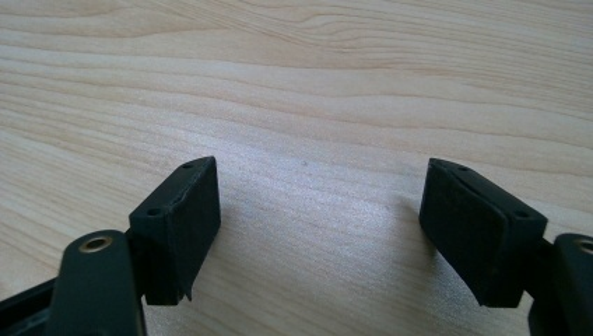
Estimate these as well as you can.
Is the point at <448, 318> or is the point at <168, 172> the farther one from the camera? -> the point at <168, 172>
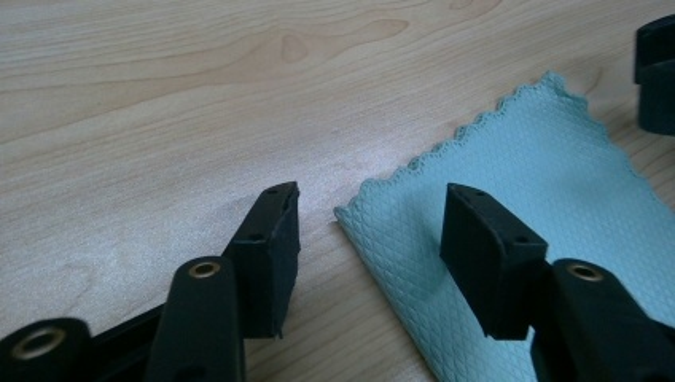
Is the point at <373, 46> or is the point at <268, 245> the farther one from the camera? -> the point at <373, 46>
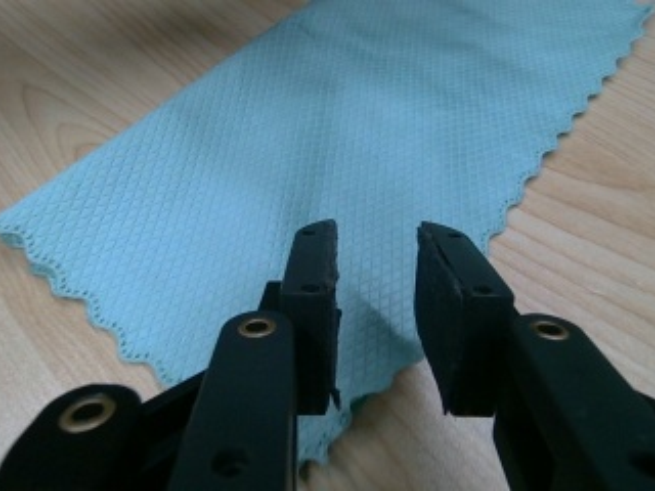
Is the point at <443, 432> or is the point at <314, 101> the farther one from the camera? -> the point at <314, 101>
